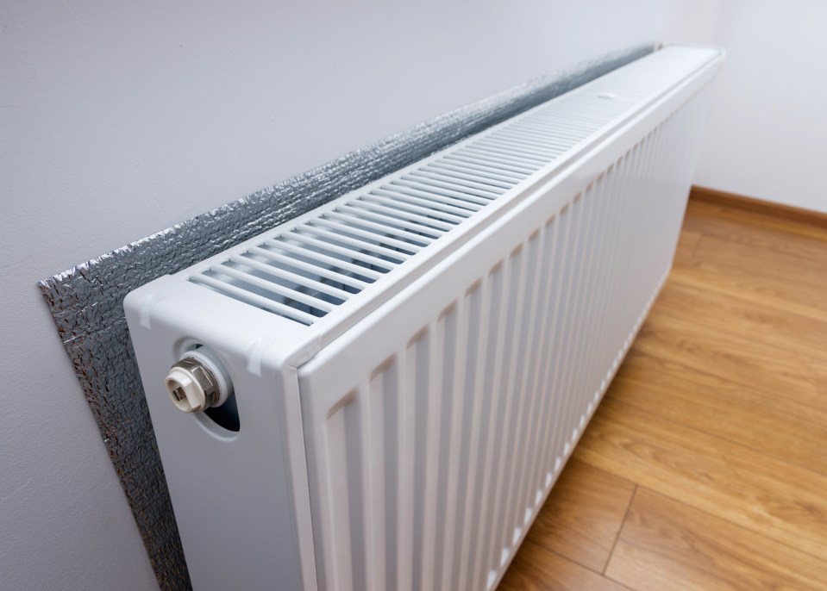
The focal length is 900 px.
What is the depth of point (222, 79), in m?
0.717
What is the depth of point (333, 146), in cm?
82.5
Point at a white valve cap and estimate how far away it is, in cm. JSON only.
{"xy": [197, 382], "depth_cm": 63.0}
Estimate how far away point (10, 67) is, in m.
0.614
